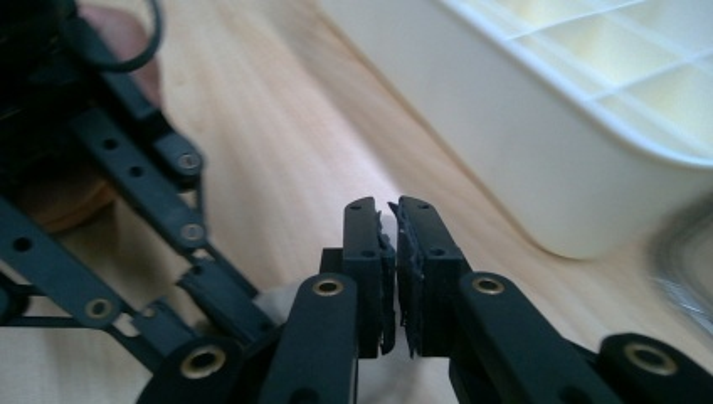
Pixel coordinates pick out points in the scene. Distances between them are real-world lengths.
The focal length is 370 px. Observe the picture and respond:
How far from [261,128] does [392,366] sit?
5.90 inches

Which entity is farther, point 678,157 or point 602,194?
point 602,194

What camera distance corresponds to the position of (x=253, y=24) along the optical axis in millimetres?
290

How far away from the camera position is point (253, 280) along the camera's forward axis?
0.162m

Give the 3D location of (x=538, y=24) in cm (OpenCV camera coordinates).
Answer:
(13.3, -12.9, 26.4)

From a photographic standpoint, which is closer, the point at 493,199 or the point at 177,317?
the point at 177,317

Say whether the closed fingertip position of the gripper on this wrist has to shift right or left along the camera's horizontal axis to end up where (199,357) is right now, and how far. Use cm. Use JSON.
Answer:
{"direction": "left", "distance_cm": 3.3}

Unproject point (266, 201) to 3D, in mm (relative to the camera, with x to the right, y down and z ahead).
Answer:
(-46, 0, 188)

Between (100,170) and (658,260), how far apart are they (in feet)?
0.770

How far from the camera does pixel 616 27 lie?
22.1 centimetres

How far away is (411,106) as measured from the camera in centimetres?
22.9

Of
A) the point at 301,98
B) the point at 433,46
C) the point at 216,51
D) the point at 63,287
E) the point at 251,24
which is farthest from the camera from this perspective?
the point at 251,24

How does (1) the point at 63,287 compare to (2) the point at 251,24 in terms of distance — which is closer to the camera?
(1) the point at 63,287

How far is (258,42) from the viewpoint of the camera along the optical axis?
274mm

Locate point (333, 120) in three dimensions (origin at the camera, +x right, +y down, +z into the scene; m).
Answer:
(-0.014, -0.050, 0.226)

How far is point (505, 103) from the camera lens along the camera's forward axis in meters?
0.155

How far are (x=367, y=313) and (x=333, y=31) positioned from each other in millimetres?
269

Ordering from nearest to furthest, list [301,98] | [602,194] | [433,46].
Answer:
[602,194], [433,46], [301,98]

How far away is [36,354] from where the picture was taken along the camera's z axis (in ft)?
0.459

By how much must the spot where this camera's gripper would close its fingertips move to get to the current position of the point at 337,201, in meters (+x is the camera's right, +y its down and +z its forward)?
(-0.019, -0.007, 0.077)

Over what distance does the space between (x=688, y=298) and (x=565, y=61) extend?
0.158 meters

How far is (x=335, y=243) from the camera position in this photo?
174 mm

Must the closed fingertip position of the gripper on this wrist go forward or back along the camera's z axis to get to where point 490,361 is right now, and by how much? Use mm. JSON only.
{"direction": "back", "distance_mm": 59}

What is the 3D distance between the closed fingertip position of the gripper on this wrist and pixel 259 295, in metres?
0.047

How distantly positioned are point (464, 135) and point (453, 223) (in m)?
0.046

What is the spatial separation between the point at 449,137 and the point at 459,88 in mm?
32

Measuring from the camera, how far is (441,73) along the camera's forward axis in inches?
7.37
